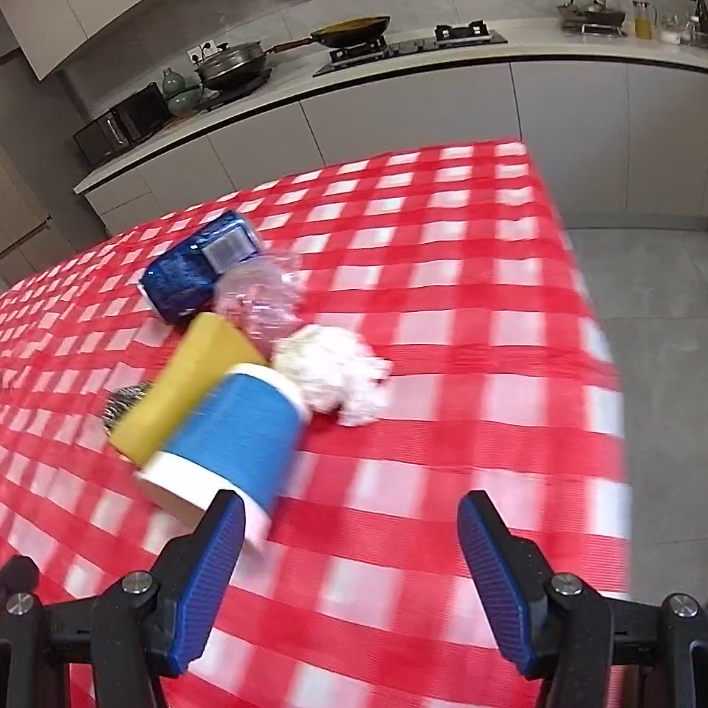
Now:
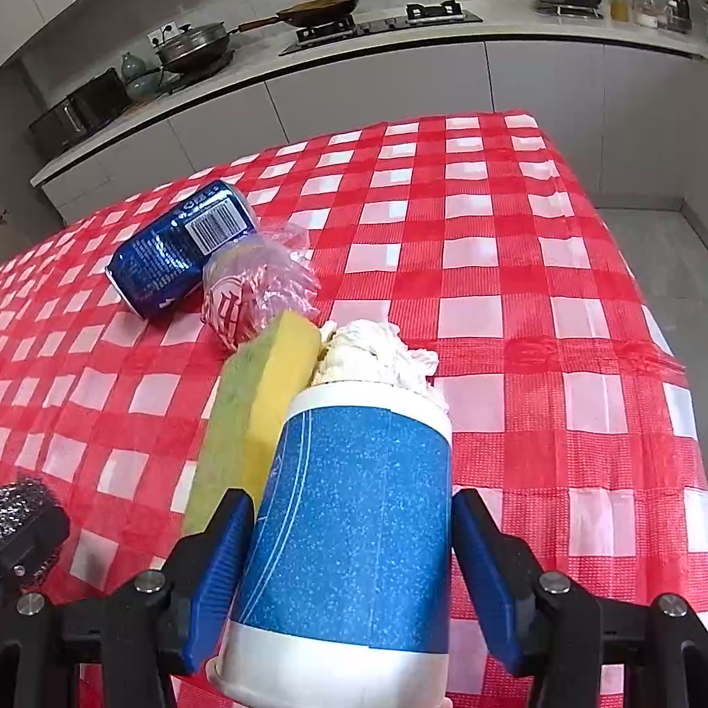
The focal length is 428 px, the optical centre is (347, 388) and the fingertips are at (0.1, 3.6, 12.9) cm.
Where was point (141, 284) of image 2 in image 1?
[166, 295]
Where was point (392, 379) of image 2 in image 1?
[340, 373]
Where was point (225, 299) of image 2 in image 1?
[226, 310]
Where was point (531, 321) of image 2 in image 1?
[474, 331]
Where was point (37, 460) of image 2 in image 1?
[73, 436]
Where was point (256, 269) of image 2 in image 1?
[249, 288]
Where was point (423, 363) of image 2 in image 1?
[372, 366]
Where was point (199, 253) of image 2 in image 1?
[213, 271]
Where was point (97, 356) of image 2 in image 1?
[129, 353]
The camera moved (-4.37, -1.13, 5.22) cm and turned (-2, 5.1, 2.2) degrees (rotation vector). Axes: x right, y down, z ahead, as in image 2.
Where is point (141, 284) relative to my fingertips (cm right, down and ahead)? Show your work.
In image 1: (166, 295)
Lens distortion: too large to triangulate
Depth by eye ≈ 26.4 cm
Right of the camera ≈ -14.2 cm
Down from the camera ≈ -7.2 cm
From the fingertips = (right, down, depth) − fingertips = (-14.2, -7.2, 26.4) − (0.1, 3.6, 12.9) = (-14.3, -10.8, 13.5) cm
Would closing now pinch that exact spot? no
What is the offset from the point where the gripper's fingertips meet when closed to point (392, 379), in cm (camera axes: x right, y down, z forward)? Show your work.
In image 1: (340, 373)
Lens distortion: small
Without the rotation = (340, 373) rotated by (2, -5.1, -2.2) degrees = (301, 359)
Shift in x = 301 − 392 = -91 px
Pixels from centre = 301 − 347 = -46 px
Depth = (focal length × move right − pixels from centre × move ahead) / shift = (428 × (-4.37) − (-46) × 5.22) / (-91) = (-1870.36 − (-240.12)) / (-91) = -1630.24 / (-91) = 17.9 cm
Right of the camera = (x − centre x) × depth / focal length = (392 − 347) × 17.9 / 428 = 1.9 cm
Down from the camera = (y − centre y) × depth / focal length = (379 − 388) × 17.9 / 428 = -0.4 cm
From the fingertips = (right, down, depth) − fingertips = (1.9, -0.4, 17.9) − (0.1, 3.6, 12.9) = (1.8, -4.0, 5.0) cm
Would closing now pinch that exact spot? no
